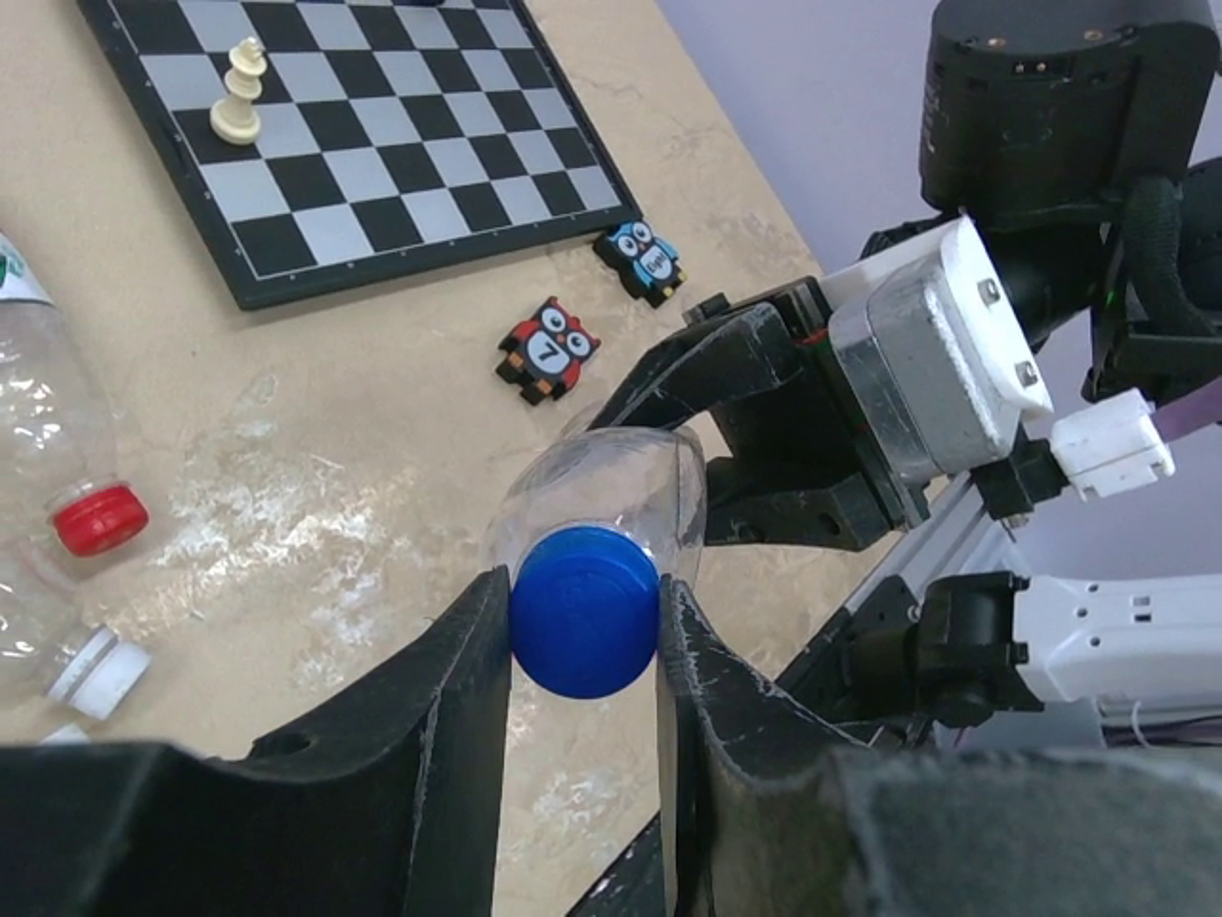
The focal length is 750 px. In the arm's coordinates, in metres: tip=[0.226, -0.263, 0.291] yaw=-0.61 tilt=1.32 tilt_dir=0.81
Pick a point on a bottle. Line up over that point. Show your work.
Bottle: pixel (592, 524)
Spot straight below the gripper: (582, 587)
Error right in the picture ~ 0.005 m
Error up in the picture ~ 0.016 m
Picture right, in the arm's axes = (cos(yaw), sin(yaw)) = (cos(-0.61), sin(-0.61)) = (0.820, -0.573)
Picture up, in the arm's axes = (-sin(yaw), cos(yaw)) = (0.573, 0.820)
Move = error right * picture right + error up * picture up = 0.005 * (0.820, -0.573) + 0.016 * (0.573, 0.820) = (0.013, 0.010) m
New position = tip + move = (0.226, -0.263) + (0.013, 0.010) = (0.239, -0.253) m
Length of the move = sqrt(0.013**2 + 0.010**2) = 0.016 m
Lined up before the move (within 0.02 m)? 0.016 < 0.02, so yes
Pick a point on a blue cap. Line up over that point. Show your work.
Blue cap: pixel (583, 602)
Spot straight below the gripper: (582, 587)
Error right in the picture ~ 0.000 m
Error up in the picture ~ -0.004 m
Picture right, in the arm's axes = (cos(yaw), sin(yaw)) = (cos(-0.61), sin(-0.61)) = (0.820, -0.573)
Picture up, in the arm's axes = (-sin(yaw), cos(yaw)) = (0.573, 0.820)
Move = error right * picture right + error up * picture up = 0.000 * (0.820, -0.573) + (-0.004) * (0.573, 0.820) = (-0.002, -0.003) m
New position = tip + move = (0.226, -0.263) + (-0.002, -0.003) = (0.224, -0.266) m
Length of the move = sqrt((-0.002)**2 + (-0.003)**2) = 0.004 m
Lined up before the move (within 0.02 m)? 0.004 < 0.02, so yes
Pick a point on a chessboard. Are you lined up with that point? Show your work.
Chessboard: pixel (426, 142)
Spot straight below the gripper: (582, 587)
Error right in the picture ~ 0.007 m (measured parallel to the ground, though from here the point appears left of the landing spot)
Error up in the picture ~ 0.361 m
Picture right, in the arm's axes = (cos(yaw), sin(yaw)) = (cos(-0.61), sin(-0.61)) = (0.820, -0.573)
Picture up, in the arm's axes = (-sin(yaw), cos(yaw)) = (0.573, 0.820)
Move = error right * picture right + error up * picture up = 0.007 * (0.820, -0.573) + 0.361 * (0.573, 0.820) = (0.213, 0.292) m
New position = tip + move = (0.226, -0.263) + (0.213, 0.292) = (0.439, 0.029) m
Length of the move = sqrt(0.213**2 + 0.292**2) = 0.361 m
Lined up (within 0.02 m)? 0.361 >= 0.02, so no
